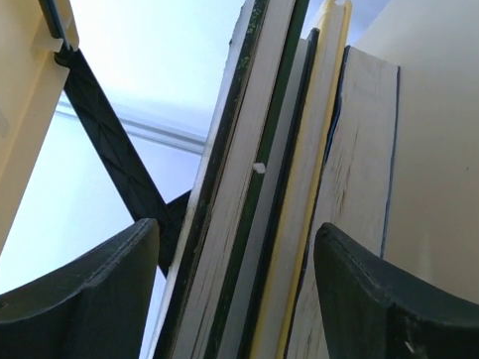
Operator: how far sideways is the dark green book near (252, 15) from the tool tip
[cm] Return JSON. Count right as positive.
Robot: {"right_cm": 0.6}
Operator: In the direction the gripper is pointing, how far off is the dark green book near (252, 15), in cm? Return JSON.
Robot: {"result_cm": 4.3}
